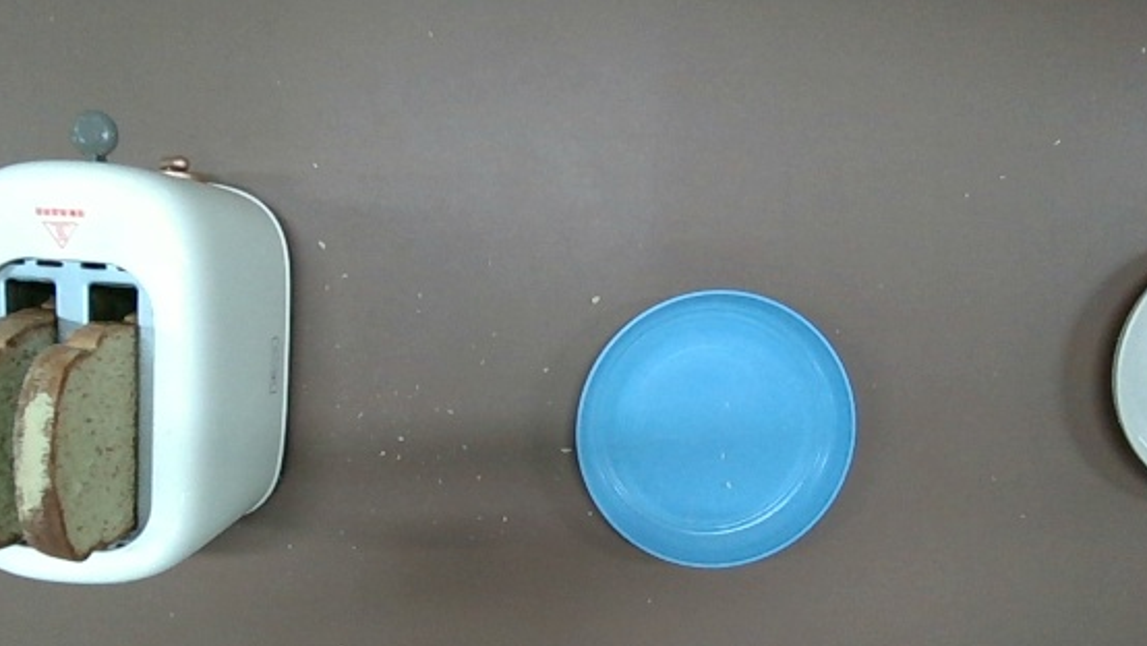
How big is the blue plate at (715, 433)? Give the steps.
Real span ≈ 19.8 cm
Edges: (576, 428), (854, 428)
Apparent span = 854 - 576 = 278 px
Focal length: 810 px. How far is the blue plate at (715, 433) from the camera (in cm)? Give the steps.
Distance = focal length × real span / apparent span = 810 × 19.8 / 278 = 57.7 cm
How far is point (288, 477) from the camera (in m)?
0.581
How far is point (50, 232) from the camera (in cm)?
39.8
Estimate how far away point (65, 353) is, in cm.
35.6
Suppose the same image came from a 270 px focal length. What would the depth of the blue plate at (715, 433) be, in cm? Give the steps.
Distance = focal length × real span / apparent span = 270 × 19.8 / 278 = 19.2 cm
